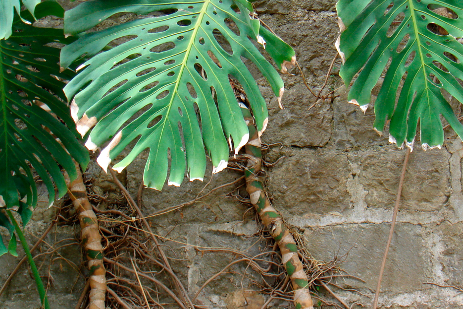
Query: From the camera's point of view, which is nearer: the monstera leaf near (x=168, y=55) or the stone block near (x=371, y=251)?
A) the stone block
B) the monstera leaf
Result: B) the monstera leaf
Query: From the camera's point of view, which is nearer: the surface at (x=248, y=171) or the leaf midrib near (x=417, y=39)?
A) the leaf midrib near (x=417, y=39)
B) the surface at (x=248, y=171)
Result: A) the leaf midrib near (x=417, y=39)
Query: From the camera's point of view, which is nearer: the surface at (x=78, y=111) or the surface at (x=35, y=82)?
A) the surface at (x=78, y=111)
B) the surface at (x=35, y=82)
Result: A) the surface at (x=78, y=111)
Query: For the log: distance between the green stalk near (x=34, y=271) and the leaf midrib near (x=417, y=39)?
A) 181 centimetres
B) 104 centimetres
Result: B) 104 centimetres
